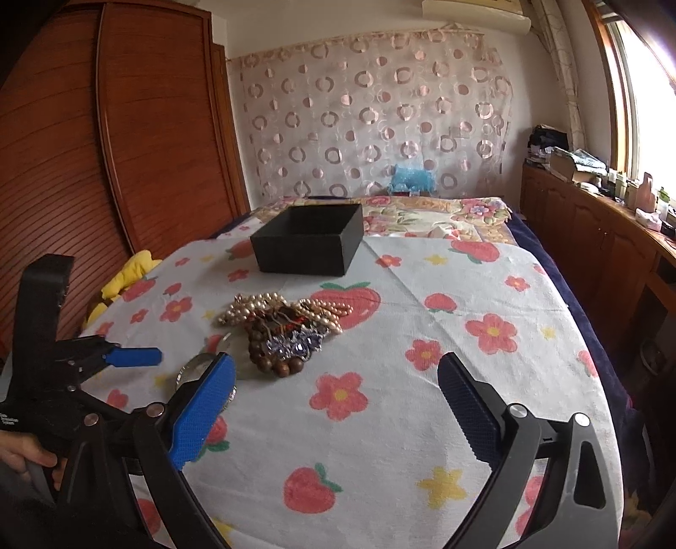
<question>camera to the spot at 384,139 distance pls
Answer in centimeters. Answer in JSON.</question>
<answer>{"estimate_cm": 182.3}</answer>
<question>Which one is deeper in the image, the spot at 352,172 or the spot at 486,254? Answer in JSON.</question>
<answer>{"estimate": "spot at 352,172"}</answer>
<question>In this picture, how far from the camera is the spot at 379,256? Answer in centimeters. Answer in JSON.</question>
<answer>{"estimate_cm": 35.7}</answer>
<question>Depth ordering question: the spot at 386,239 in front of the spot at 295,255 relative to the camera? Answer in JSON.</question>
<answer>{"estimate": false}</answer>
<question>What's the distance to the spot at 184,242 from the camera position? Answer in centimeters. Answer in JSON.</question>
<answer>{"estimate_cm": 104.0}</answer>
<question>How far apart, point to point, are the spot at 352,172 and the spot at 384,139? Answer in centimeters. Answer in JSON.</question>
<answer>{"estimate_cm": 39.2}</answer>
